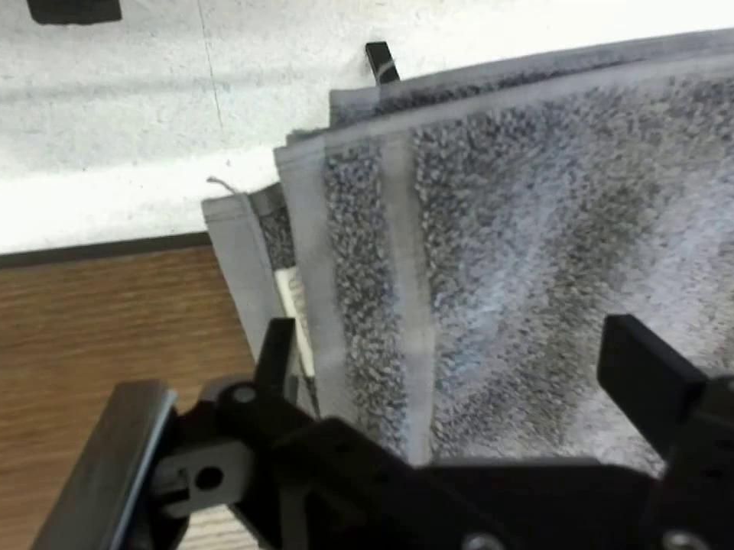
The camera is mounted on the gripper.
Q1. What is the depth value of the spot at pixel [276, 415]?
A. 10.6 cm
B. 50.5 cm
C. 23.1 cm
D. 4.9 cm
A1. A. 10.6 cm

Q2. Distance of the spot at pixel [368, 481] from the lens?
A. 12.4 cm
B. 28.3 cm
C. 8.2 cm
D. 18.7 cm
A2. C. 8.2 cm

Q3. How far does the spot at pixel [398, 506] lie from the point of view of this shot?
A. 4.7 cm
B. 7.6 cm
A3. B. 7.6 cm

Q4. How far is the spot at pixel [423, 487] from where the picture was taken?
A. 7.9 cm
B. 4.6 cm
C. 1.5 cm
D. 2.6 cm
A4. A. 7.9 cm

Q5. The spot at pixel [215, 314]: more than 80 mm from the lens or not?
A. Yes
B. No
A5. A. Yes

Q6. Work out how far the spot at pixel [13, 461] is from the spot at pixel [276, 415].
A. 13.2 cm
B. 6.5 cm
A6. A. 13.2 cm

